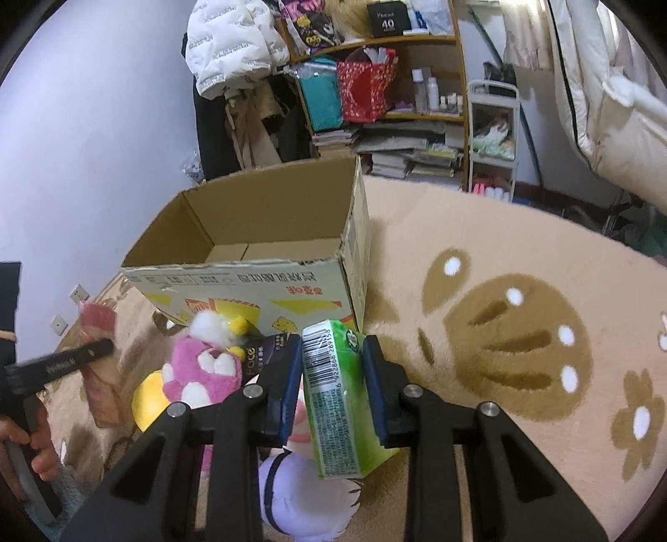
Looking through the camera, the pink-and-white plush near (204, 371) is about 6.6 inches away.
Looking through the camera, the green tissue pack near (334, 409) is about 3.6 inches away.
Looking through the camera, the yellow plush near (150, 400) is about 6.7 inches away.
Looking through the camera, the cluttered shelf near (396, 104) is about 34.5 inches away.
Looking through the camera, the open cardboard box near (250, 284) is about 7.1 inches away.
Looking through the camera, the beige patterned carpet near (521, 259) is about 9.7 inches away.
